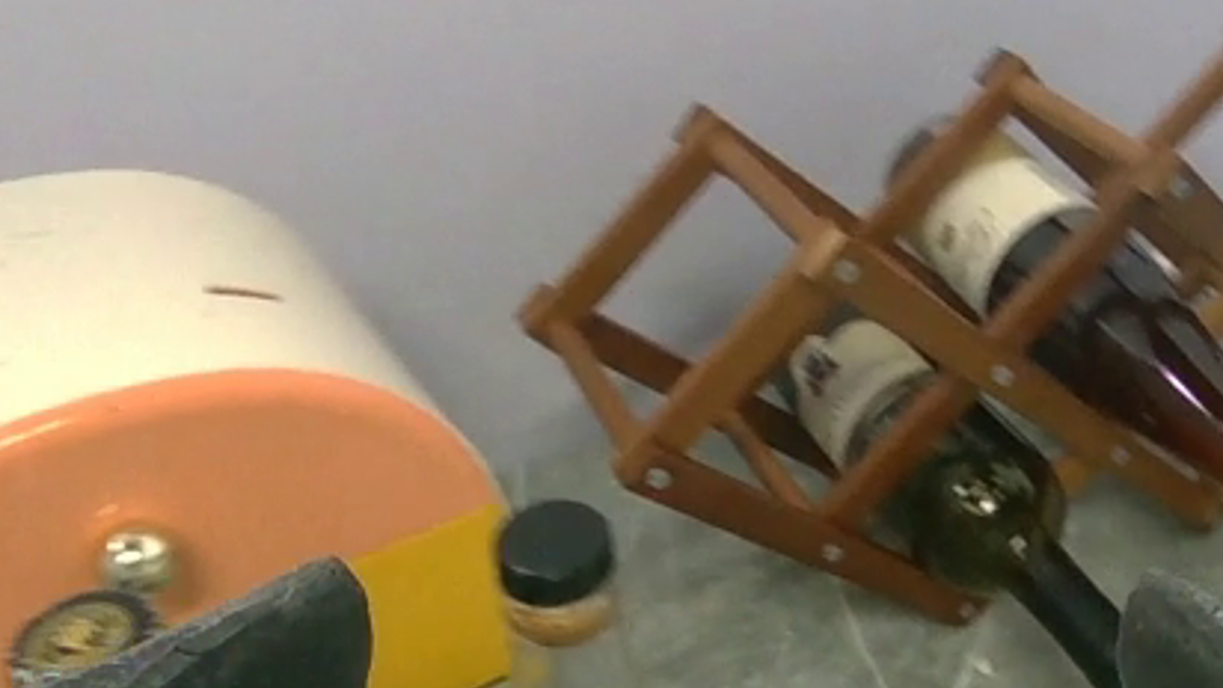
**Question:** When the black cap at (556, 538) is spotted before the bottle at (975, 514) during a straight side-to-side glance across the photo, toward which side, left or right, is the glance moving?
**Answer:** right

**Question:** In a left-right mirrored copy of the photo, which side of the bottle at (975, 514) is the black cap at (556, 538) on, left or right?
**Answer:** right

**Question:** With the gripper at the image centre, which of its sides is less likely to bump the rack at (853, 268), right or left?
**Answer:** left

